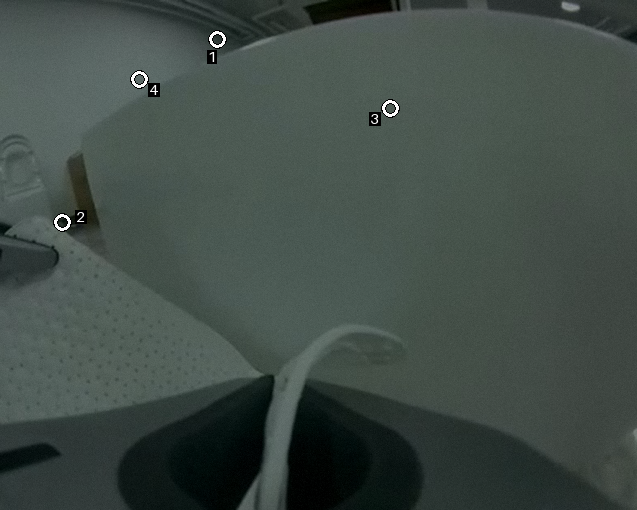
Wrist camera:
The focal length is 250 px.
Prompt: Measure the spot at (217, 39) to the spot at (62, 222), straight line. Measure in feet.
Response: 12.1ft

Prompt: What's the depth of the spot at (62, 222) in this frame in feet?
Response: 5.6ft

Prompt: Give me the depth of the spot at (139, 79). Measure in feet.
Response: 7.1ft

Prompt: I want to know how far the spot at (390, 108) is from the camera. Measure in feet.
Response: 0.8ft

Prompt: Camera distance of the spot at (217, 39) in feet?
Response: 10.1ft

